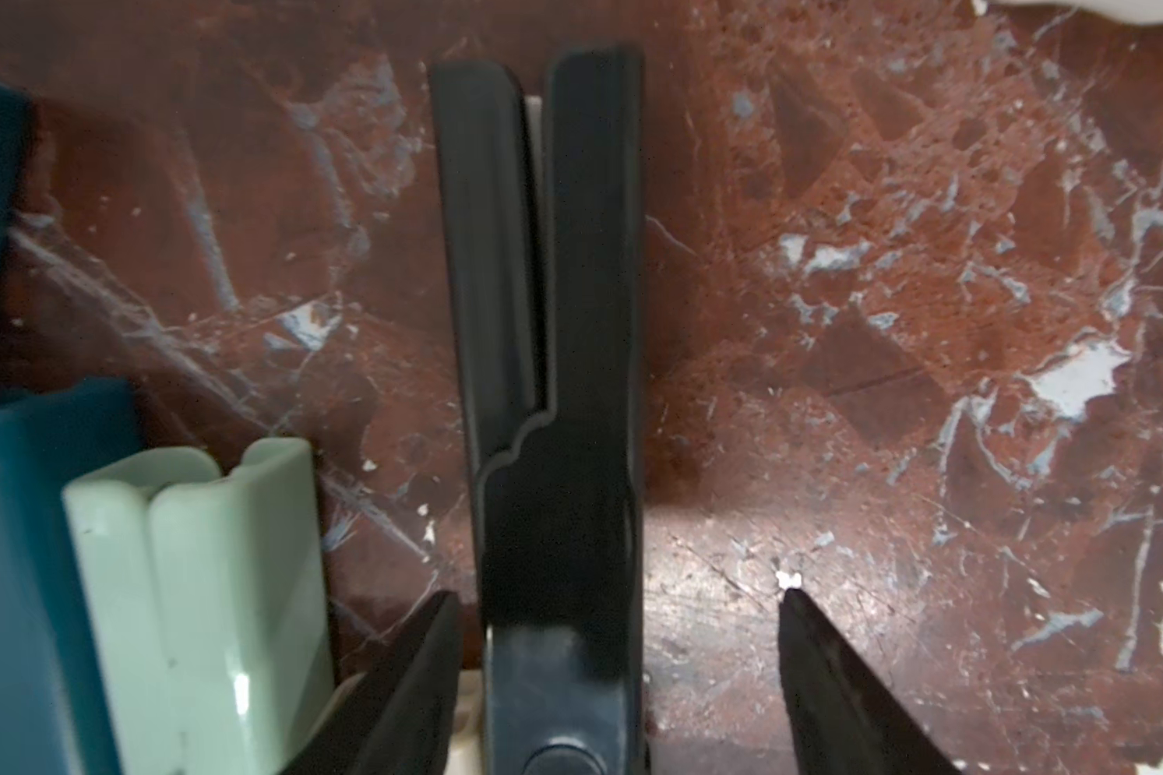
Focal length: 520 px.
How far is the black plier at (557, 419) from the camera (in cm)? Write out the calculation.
Physical span ≈ 3.2 cm
Edge pixels: (464, 421), (640, 419)
Apparent span = √((640 - 464)² + (421 - 419)²) = 176 px
Depth = focal length · physical span / apparent span = 520 · 3.2 / 176 = 9.5 cm
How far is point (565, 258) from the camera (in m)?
0.090
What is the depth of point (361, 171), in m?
0.112
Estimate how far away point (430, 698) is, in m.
0.071
